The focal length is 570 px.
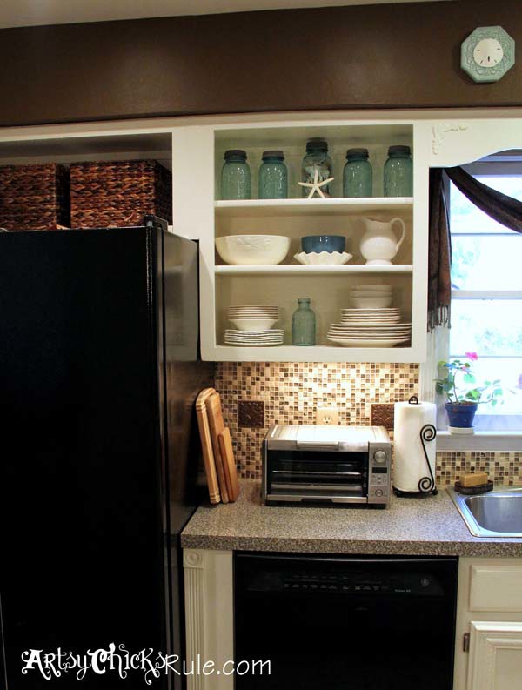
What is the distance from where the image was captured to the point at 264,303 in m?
2.33

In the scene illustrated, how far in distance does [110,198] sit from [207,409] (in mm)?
831

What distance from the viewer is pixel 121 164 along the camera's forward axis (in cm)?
205

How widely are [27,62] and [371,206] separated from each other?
134 cm

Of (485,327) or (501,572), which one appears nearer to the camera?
(501,572)

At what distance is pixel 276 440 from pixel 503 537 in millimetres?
773

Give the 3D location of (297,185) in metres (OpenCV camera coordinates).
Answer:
(0.14, -0.63, 2.26)

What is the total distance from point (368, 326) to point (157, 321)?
0.79 metres

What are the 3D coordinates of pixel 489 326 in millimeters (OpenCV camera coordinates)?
(927, -74, 2330)

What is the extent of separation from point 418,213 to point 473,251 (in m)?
0.49

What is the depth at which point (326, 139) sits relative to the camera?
7.08 ft

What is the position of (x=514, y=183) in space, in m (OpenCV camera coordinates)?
(1.00, -0.64, 2.27)

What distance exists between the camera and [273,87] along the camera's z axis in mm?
1963

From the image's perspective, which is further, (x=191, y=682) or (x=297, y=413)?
(x=297, y=413)

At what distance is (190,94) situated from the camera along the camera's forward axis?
6.52 feet

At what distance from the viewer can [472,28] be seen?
192 centimetres

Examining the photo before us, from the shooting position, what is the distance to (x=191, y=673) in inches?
71.6

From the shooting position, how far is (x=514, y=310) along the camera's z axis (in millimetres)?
2316

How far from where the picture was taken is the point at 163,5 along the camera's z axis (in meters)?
1.91

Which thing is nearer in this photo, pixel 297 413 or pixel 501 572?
pixel 501 572

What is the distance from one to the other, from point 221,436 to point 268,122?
1.10 metres
